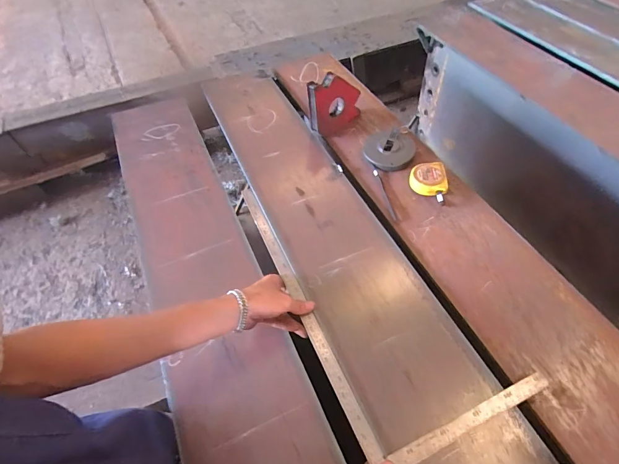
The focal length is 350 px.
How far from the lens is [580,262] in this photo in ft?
3.372

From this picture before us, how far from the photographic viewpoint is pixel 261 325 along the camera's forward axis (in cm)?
54.0

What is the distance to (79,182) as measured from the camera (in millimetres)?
1867

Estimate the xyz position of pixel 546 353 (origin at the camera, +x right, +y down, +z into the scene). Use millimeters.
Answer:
(334, 172, 500)

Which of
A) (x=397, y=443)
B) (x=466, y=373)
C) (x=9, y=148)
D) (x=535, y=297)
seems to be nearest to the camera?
(x=397, y=443)

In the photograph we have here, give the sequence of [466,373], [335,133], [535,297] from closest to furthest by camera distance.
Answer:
[466,373]
[535,297]
[335,133]

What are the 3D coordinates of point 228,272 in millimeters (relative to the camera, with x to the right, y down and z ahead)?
(-148, 74, 649)

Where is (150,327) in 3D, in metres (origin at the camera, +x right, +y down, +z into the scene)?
(-0.182, 0.109, 0.404)

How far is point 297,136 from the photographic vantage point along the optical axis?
0.788 meters

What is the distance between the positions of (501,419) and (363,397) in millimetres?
172

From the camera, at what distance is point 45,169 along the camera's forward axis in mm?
1710

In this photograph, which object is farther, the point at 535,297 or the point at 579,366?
the point at 535,297

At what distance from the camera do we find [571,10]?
1.133 metres

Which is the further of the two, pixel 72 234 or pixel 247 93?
pixel 72 234

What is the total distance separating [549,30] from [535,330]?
111.5 cm

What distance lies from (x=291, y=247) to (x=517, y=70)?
2.860 feet

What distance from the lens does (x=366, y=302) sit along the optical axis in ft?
1.789

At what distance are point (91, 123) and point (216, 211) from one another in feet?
4.304

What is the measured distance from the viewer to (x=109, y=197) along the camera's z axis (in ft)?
6.059

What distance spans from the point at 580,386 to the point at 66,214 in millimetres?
2129

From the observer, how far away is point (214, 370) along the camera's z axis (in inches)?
19.78

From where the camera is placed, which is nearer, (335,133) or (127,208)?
(335,133)

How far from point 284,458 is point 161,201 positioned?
48.6 centimetres
